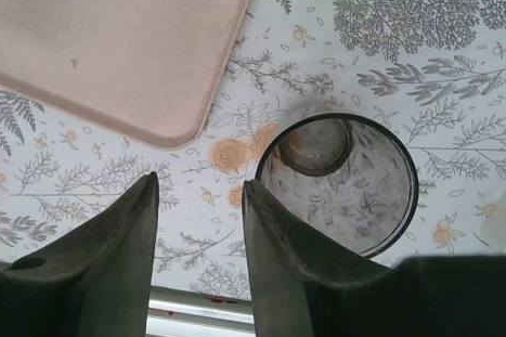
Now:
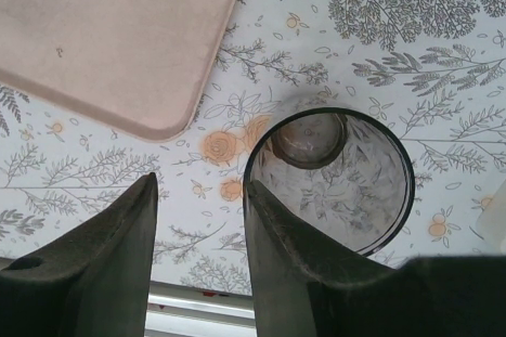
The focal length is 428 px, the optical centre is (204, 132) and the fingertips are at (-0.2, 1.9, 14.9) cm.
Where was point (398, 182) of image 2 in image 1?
[403, 189]
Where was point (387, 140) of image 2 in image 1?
[392, 146]
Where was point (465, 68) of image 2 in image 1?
[466, 78]
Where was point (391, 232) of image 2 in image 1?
[393, 236]
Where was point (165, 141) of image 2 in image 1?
[175, 149]
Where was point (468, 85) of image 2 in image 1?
[470, 94]
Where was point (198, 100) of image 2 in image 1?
[208, 109]
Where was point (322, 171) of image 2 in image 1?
[328, 178]
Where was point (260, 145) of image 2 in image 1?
[268, 153]
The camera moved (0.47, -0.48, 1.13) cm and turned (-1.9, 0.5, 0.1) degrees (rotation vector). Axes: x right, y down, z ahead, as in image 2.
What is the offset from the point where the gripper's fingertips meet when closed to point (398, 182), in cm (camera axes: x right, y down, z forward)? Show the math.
In image 1: (403, 189)
Lens distortion: small
With the camera's turn undone = (403, 189) rotated by (1.9, -0.5, -0.1) degrees = (398, 174)
Disparity in y = 174 - 182 = -8 px, too small to triangulate
Estimated depth: about 21.9 cm
Right of the camera = (x - centre x) * depth / focal length = (398 - 204) * 21.9 / 428 = 9.9 cm
Down from the camera = (y - centre y) * depth / focal length = (182 - 132) * 21.9 / 428 = 2.6 cm
Offset = (right, down, depth) - fingertips = (9.9, 2.6, 21.9) - (-0.2, 1.9, 14.9) = (10.1, 0.7, 7.0) cm
Between the fingers? no
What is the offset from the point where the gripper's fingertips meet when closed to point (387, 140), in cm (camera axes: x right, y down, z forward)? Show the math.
In image 1: (392, 146)
Lens distortion: small, but the point shifts too little to triangulate reliably
Estimated depth: about 21.4 cm
Right of the camera = (x - centre x) * depth / focal length = (387 - 204) * 21.4 / 428 = 9.2 cm
Down from the camera = (y - centre y) * depth / focal length = (140 - 132) * 21.4 / 428 = 0.4 cm
Offset = (right, down, depth) - fingertips = (9.2, 0.4, 21.4) - (-0.2, 1.9, 14.9) = (9.4, -1.5, 6.5) cm
Between the fingers? no
